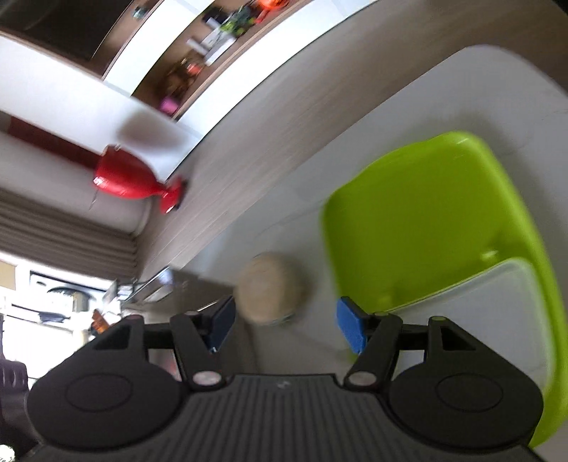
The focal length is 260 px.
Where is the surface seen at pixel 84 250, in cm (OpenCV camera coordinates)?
(-154.5, 5.7, 154.5)

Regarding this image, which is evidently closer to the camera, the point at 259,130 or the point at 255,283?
the point at 255,283

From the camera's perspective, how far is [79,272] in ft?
4.79

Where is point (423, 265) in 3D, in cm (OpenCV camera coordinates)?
(15.2, 2.5, 26.4)

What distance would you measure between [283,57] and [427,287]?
60.97 inches

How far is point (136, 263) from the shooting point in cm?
182.5

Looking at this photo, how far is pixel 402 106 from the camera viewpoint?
1.073 ft

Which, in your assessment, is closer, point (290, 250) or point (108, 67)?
point (290, 250)

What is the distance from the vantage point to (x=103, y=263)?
1640 millimetres

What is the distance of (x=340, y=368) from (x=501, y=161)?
32.0cm

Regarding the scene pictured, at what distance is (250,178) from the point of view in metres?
1.19

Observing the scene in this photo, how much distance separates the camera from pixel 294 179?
0.42 metres

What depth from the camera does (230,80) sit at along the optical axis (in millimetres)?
1316

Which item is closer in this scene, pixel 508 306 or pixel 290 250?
pixel 508 306

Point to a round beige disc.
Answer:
(271, 288)

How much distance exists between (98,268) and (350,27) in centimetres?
233.9

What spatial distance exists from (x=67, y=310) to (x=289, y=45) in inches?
154.41

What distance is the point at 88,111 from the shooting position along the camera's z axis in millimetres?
1089
